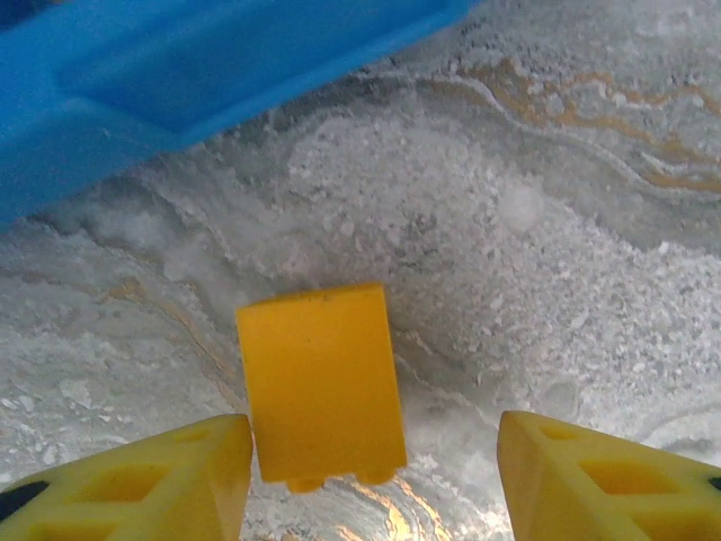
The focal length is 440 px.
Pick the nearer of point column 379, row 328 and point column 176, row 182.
Point column 379, row 328
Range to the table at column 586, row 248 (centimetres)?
12.0 cm
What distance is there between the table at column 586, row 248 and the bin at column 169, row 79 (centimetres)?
10.7 cm
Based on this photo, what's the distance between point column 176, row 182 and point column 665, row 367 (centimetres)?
14.5 cm
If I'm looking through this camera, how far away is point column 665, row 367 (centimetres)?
11.9 cm
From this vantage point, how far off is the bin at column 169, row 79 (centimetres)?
7.7 cm
